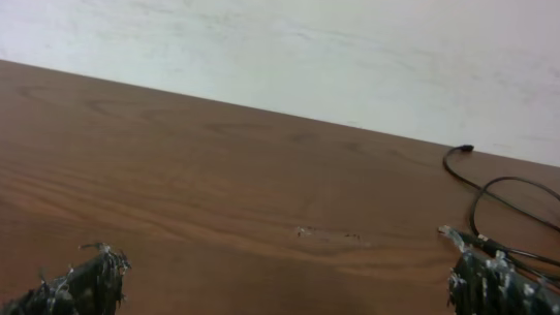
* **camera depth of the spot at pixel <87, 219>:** 32.1 cm
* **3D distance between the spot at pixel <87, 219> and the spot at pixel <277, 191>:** 20.6 cm
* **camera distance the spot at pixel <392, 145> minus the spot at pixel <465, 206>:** 12.9 cm
